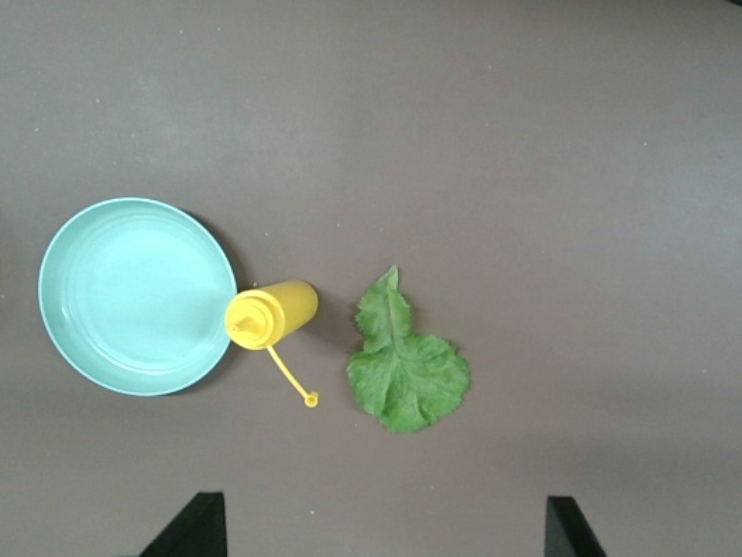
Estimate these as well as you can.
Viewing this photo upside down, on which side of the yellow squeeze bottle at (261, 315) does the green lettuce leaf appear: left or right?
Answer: left
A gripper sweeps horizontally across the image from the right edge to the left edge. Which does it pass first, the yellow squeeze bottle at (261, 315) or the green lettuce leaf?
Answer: the green lettuce leaf
